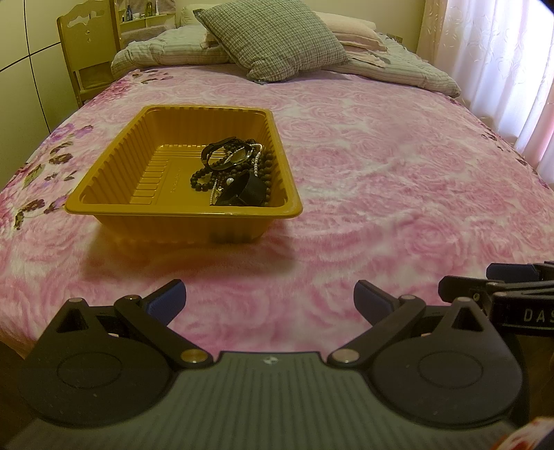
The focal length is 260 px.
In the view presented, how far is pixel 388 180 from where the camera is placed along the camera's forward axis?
1.272ft

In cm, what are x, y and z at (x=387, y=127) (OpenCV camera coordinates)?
(29.0, -22.6, 56.5)

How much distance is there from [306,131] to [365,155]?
12.8 centimetres

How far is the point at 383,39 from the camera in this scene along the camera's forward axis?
1.235m

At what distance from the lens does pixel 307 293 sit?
219mm

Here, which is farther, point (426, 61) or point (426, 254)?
point (426, 61)

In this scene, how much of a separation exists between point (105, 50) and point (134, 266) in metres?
1.390

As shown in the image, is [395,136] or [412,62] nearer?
[395,136]

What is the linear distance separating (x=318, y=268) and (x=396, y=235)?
11.5 centimetres

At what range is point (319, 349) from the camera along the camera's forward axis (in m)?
0.184

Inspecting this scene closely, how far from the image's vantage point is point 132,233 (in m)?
0.230

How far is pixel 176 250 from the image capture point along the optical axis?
0.793 ft

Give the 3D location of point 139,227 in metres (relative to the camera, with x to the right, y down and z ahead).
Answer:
(-0.123, 0.009, 0.221)

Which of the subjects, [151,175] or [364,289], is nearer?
[364,289]

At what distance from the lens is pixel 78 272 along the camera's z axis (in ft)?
0.691

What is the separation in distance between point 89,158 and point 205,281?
0.351 metres

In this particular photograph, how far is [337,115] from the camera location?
0.573 m

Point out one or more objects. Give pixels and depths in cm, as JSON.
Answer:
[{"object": "wooden chair", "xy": [87, 52], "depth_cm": 90.8}, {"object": "yellow ribbed plastic tray", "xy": [104, 208], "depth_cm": 18.9}, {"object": "checked cushion", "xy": [274, 38], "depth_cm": 67.3}]
